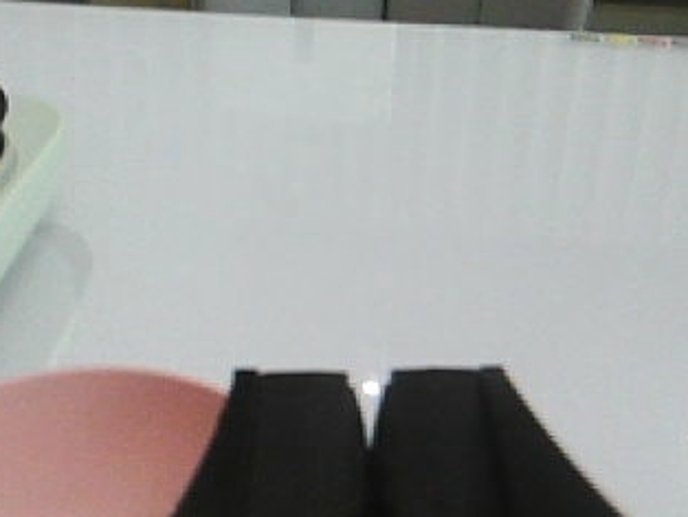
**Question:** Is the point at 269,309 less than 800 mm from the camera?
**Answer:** Yes.

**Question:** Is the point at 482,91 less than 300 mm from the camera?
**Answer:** No.

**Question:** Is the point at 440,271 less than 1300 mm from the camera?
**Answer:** Yes.

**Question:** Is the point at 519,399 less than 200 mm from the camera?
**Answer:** Yes.

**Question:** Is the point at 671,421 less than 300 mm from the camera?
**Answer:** No.

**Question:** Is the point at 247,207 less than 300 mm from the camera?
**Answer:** No.

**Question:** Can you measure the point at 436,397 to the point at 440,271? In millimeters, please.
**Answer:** About 443 mm.

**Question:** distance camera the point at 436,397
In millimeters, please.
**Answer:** About 107 mm.

